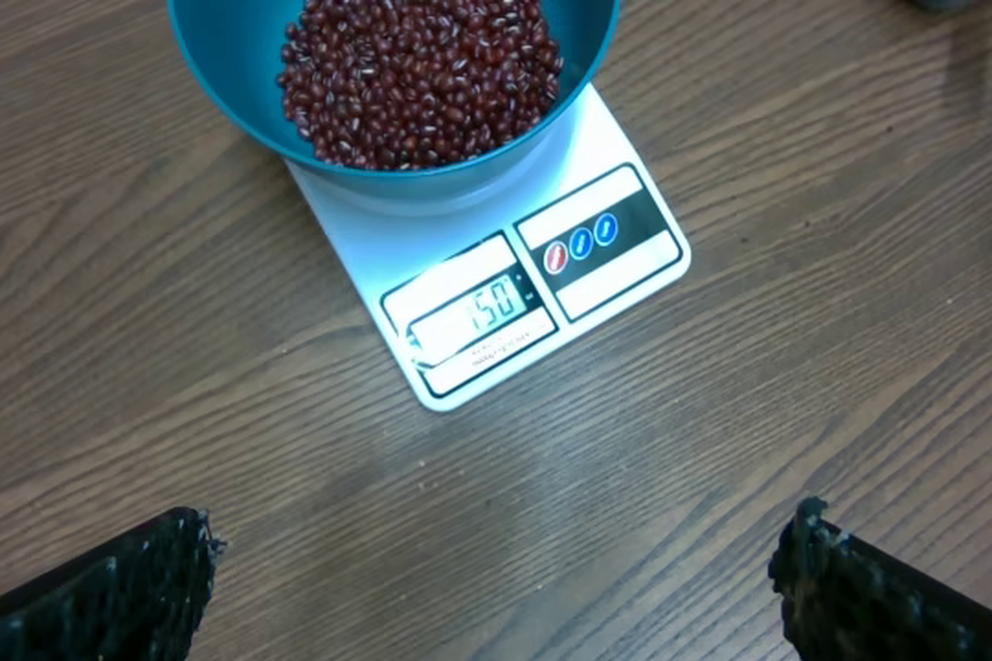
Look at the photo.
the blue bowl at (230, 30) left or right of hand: left
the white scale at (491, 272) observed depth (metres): 0.29
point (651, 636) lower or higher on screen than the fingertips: lower
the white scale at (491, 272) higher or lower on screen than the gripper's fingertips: higher
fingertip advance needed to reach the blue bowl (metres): 0.20
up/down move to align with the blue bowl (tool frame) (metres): up 0.08
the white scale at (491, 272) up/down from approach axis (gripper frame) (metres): down 0.03
